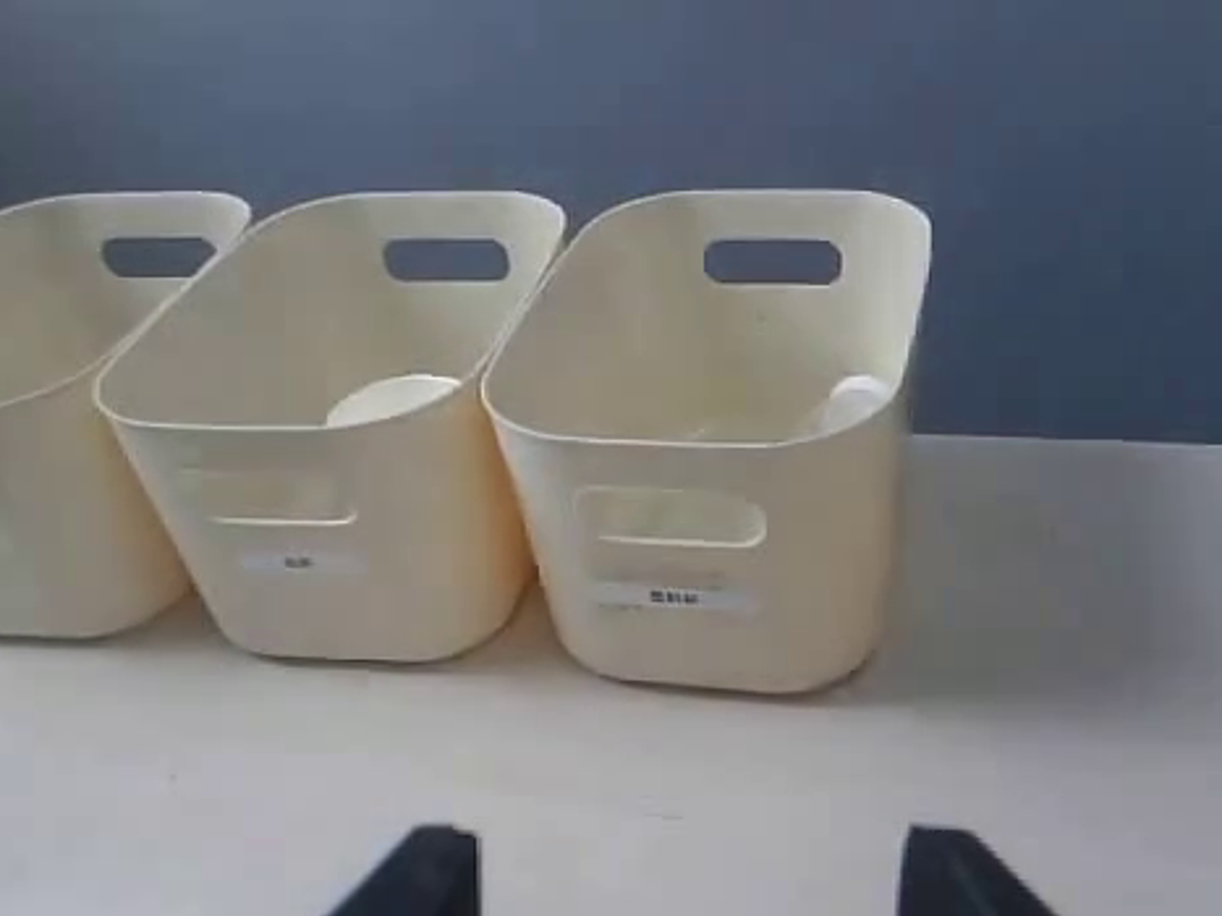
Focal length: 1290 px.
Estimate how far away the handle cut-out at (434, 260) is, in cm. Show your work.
Real span ≈ 7.5 cm
Edge pixels: (385, 260), (508, 260)
Span in the image = 508 − 385 = 123 px
Depth = focal length × real span ÷ span in the image = 1290 × 7.5 ÷ 123 = 78.7 cm
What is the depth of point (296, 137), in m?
1.05
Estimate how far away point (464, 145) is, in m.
1.01
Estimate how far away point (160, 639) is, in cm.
65.5
